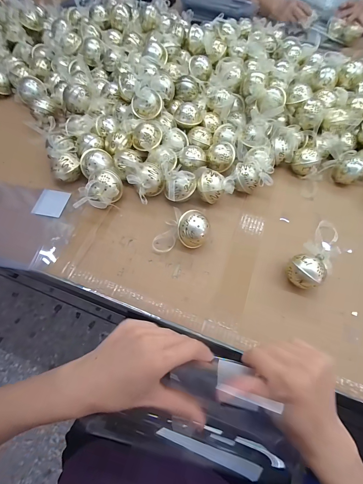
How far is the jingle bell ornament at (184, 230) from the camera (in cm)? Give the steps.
Opposite edges: (153, 239), (207, 239)
Real size ≈ 9.0 cm
Apparent size = 207 − 153 = 54 px
Focal length ≈ 250 px
Distance = focal length × real size / apparent size = 250 × 9.0 / 54 = 41.7 cm
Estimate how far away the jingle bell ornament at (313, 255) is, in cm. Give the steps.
Opposite edges: (336, 230), (293, 285)
Real size ≈ 10.8 cm
Apparent size = √((336 − 293)² + (285 − 230)²) = 70 px
Distance = focal length × real size / apparent size = 250 × 10.8 / 70 = 38.6 cm
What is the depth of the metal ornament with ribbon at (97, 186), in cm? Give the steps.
Opposite edges: (78, 189), (122, 189)
Real size ≈ 7.7 cm
Apparent size = 122 − 78 = 44 px
Distance = focal length × real size / apparent size = 250 × 7.7 / 44 = 43.8 cm
